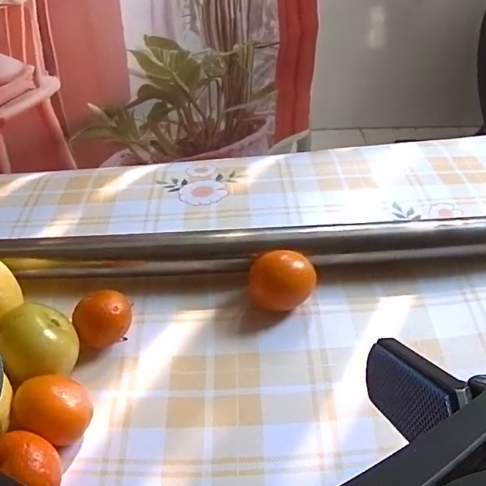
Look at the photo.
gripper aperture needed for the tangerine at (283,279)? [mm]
~40 millimetres.

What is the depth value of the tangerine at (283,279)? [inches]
~12.5 inches.

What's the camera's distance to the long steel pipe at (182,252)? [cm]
~35.1 centimetres.

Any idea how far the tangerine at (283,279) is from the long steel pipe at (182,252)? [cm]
~6.8 centimetres.

